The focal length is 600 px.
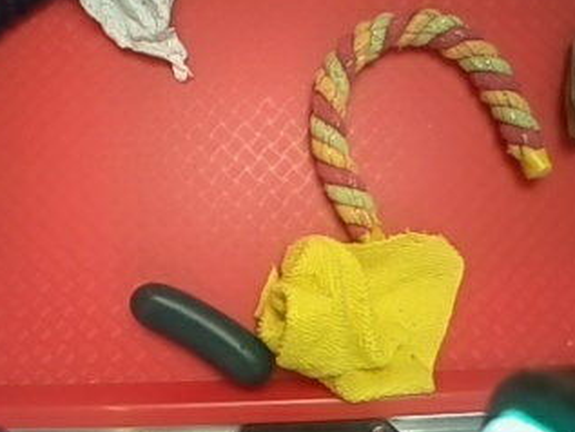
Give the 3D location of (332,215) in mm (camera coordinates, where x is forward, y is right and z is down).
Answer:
(296, 22, -1)

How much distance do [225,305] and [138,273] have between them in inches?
1.78

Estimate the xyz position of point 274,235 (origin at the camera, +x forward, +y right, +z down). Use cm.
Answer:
(29.3, -0.6, 0.9)

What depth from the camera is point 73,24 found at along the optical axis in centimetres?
30.2

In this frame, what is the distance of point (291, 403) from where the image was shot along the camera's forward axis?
0.268m

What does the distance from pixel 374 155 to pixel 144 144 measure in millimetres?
114

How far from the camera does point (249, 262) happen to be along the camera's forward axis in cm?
29.1

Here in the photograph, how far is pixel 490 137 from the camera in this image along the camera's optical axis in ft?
0.991

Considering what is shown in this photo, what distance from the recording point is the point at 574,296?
0.293m

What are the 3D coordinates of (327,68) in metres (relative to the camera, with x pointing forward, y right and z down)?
(0.293, 0.019, -0.071)

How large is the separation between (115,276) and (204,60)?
116mm

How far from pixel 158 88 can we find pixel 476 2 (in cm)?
16.8

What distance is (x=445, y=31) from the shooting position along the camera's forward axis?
11.65 inches

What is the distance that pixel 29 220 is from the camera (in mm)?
288

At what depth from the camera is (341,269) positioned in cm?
25.7

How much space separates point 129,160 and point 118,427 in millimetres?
127

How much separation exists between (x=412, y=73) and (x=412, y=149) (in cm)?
3.9

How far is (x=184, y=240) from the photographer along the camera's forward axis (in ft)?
0.953
